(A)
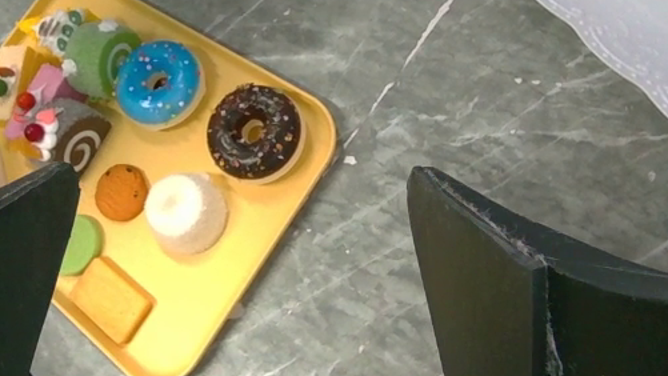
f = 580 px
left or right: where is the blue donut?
left
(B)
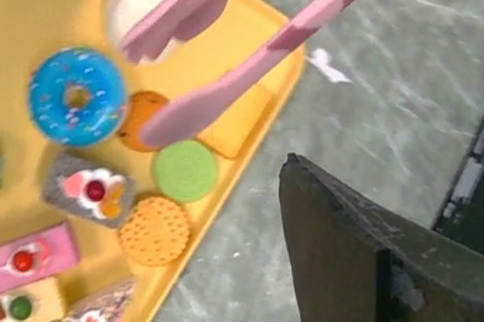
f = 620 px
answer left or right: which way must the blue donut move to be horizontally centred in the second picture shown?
right
